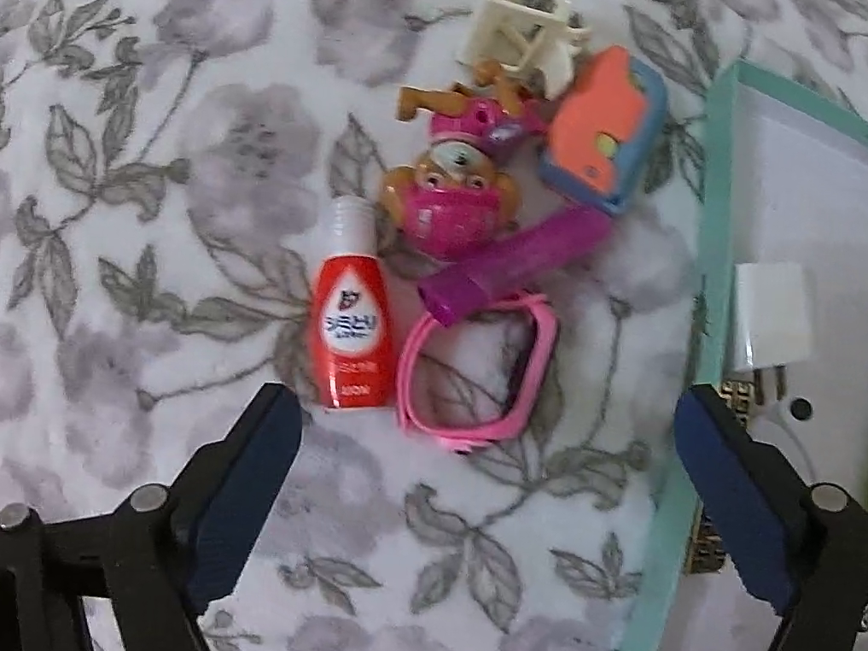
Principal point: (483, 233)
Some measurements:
Operator: camera frame is x right, y down, z forward. where is the red bottle, in m?
Robot: (-0.044, 0.022, 0.171)
